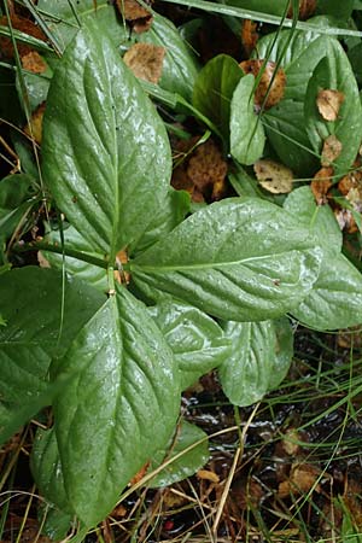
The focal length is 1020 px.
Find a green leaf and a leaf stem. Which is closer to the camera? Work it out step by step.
Green leaf: pixel (112, 403), depth ≈ 34.6 cm
Leaf stem: pixel (62, 251), depth ≈ 39.1 cm
Compare the depths: 34.6 < 39.1
Closer to the camera: green leaf
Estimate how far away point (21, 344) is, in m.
0.394
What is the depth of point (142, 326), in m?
0.359
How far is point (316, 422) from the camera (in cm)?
52.7
